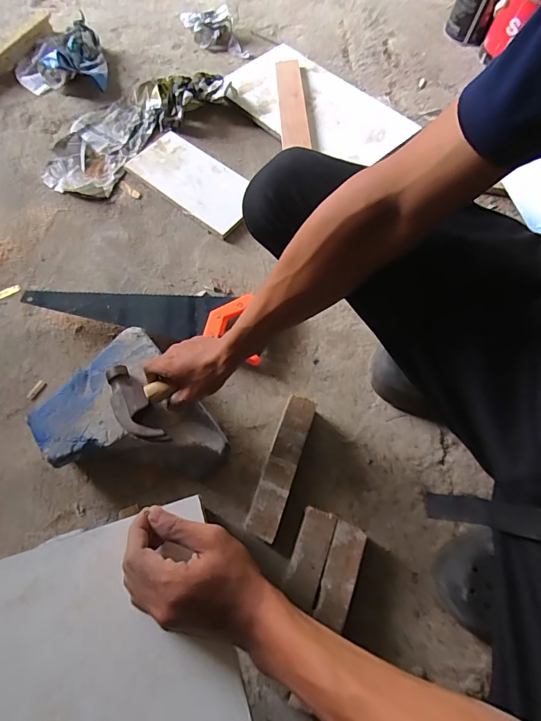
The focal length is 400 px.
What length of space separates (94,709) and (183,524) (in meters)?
0.154

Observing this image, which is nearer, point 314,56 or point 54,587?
point 54,587

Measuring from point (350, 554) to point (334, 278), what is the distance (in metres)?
0.371

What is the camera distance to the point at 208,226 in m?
0.741

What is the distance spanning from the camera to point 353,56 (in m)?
0.952

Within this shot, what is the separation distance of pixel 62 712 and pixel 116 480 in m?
0.279

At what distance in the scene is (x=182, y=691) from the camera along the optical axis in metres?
0.355

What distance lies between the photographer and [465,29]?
0.958 meters

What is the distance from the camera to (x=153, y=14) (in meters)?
0.964

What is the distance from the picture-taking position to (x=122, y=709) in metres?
0.351

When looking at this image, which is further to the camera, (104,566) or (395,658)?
(395,658)

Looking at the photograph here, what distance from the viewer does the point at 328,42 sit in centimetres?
95.6

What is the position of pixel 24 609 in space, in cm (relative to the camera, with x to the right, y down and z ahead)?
(-21.0, 20.7, 35.8)

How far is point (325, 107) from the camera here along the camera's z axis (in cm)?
84.0

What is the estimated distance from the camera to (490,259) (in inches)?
15.64

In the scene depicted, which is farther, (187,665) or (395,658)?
(395,658)

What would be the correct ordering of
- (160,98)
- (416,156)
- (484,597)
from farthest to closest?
(160,98), (484,597), (416,156)

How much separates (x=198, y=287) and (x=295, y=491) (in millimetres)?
370

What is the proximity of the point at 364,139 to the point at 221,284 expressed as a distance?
1.415 ft

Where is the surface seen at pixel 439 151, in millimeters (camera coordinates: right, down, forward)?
(115, -145, 269)

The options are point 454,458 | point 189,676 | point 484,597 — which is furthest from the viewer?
point 454,458

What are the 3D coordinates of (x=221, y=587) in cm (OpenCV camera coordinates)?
(-3.8, 16.7, 32.5)

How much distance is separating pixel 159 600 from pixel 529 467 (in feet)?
1.030
